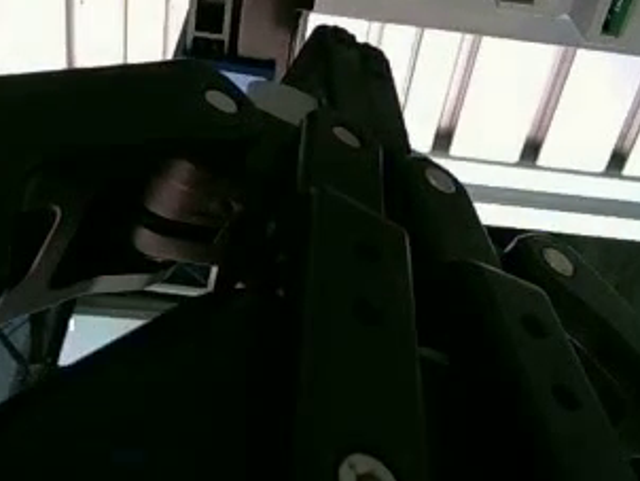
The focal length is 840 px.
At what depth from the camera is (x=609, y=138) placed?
36.7 centimetres

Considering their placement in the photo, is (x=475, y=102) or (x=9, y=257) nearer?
(x=9, y=257)

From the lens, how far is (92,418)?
0.230 ft

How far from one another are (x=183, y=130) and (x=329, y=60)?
49 mm

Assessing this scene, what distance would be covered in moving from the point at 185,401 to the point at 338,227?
0.03m

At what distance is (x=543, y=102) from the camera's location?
355mm

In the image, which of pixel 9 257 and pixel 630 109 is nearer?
pixel 9 257

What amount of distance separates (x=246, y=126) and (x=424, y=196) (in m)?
0.03

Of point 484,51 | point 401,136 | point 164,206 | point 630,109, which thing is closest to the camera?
point 164,206

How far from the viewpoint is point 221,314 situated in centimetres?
8.7

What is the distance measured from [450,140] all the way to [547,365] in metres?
0.29

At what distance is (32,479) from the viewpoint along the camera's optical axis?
6.4 centimetres

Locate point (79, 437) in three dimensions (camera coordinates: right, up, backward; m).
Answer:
(-0.019, -0.016, -0.068)

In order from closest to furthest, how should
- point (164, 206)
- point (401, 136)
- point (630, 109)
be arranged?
point (164, 206) < point (401, 136) < point (630, 109)

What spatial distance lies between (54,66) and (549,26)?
20.4 cm

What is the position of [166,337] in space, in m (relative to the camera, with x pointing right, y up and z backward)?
(-0.015, -0.009, -0.081)

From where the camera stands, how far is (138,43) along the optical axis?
0.33 meters

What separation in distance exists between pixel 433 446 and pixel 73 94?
5.6 centimetres

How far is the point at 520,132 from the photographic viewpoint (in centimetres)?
36.4

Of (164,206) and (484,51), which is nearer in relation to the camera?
(164,206)

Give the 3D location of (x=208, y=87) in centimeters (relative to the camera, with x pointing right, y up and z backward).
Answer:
(-1.5, 2.0, -11.0)

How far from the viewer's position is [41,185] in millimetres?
90

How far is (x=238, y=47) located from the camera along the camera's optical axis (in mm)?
162
